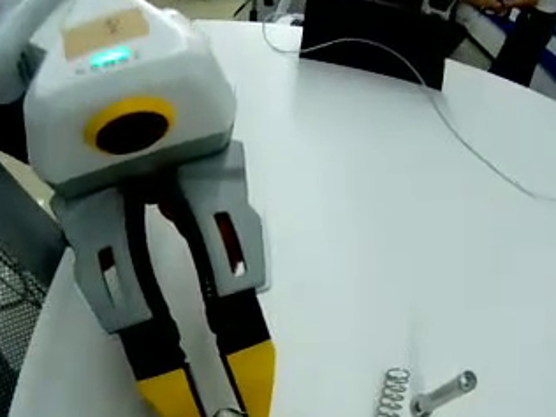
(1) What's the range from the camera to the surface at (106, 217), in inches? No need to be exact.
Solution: 5 inches from the camera.
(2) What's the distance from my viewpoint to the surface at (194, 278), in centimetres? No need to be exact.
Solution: I'd estimate 25 centimetres.
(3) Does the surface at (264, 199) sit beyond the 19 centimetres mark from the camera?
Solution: Yes.
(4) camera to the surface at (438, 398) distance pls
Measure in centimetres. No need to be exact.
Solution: 18 centimetres.
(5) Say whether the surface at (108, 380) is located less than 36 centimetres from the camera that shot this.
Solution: Yes.
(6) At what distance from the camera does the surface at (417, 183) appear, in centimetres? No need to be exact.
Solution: Roughly 36 centimetres.
